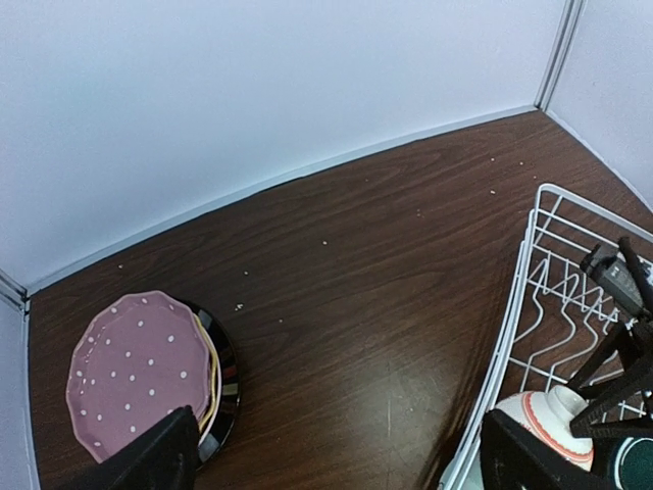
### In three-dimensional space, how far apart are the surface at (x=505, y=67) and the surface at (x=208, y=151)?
23.0 inches

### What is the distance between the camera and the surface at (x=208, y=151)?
18.0 inches

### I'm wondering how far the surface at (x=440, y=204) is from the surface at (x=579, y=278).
9.3 inches

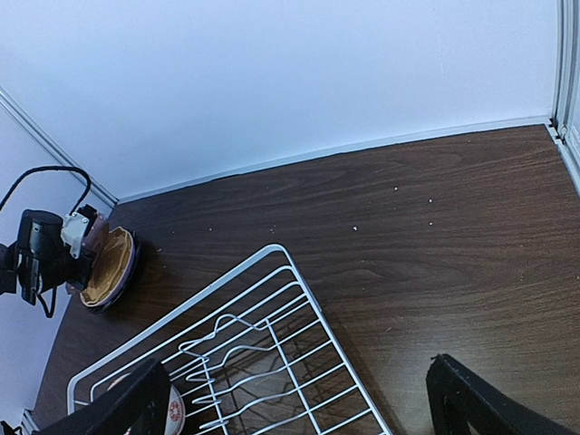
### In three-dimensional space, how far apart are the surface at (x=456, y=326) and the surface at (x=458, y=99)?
13.7 inches

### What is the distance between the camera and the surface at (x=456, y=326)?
11.3 inches

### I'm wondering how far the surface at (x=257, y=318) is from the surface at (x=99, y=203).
30.0 inches

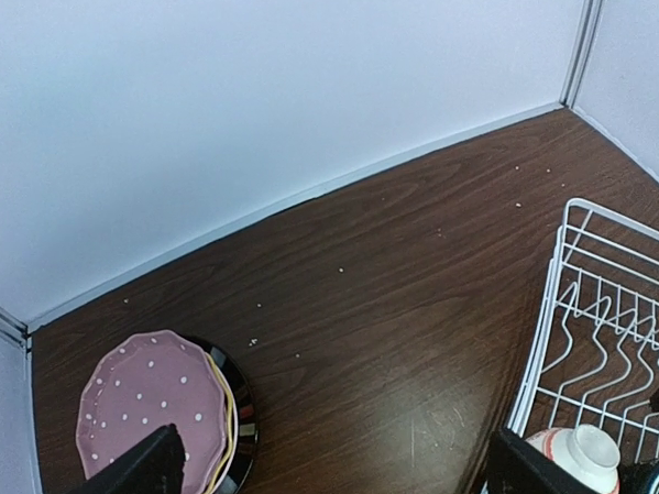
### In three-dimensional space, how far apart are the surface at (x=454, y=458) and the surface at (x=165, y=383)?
11.9 inches

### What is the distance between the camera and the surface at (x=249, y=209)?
21.7 inches

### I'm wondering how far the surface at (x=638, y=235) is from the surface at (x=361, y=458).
20.3 inches

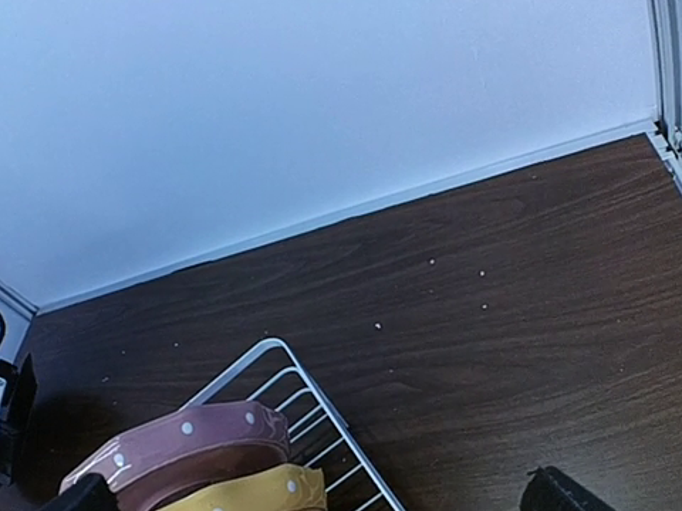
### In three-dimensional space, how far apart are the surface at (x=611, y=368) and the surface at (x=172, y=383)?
18.8 inches

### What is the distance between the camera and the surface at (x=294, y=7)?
16.8 inches

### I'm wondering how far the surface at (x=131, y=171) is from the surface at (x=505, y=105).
18.7 inches

